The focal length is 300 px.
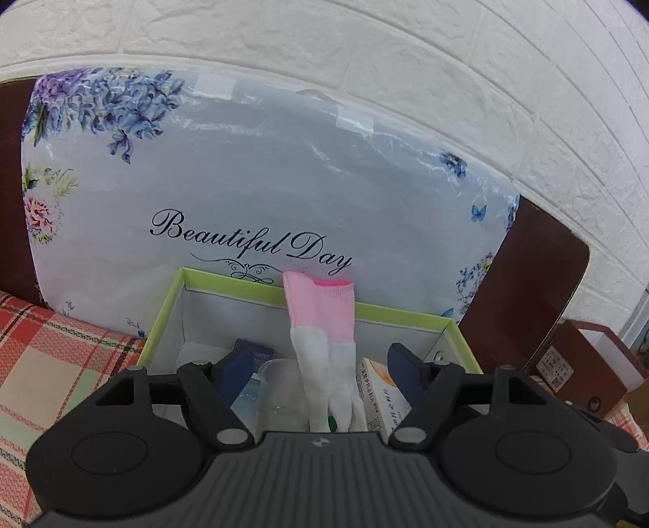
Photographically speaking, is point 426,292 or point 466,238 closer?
point 466,238

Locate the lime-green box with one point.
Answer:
(400, 315)

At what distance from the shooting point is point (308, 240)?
0.25 m

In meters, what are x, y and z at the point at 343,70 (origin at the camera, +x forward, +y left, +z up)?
(0.199, -0.018, 0.161)

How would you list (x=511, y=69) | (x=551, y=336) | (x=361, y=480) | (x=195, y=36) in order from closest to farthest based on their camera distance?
(x=361, y=480) → (x=195, y=36) → (x=511, y=69) → (x=551, y=336)

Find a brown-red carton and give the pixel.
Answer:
(584,366)

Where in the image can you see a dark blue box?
(262, 353)

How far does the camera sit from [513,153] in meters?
0.25

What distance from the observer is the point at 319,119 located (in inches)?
7.81

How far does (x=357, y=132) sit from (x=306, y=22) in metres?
0.10

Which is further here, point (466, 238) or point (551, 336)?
point (551, 336)

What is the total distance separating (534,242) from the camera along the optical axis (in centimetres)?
28.0

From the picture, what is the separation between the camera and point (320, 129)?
7.95 inches

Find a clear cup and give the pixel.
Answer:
[279, 389]

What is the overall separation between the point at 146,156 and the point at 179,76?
6.7 cm

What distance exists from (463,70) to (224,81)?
0.20 m

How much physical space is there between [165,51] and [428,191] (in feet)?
0.82

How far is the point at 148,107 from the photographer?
0.17 m

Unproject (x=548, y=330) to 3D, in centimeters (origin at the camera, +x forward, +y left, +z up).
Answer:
(36.7, -35.7, -8.6)

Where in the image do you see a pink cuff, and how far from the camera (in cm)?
(322, 320), 24.1 cm

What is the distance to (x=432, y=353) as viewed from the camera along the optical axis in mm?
317

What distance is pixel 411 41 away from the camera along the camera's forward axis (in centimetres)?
18.7
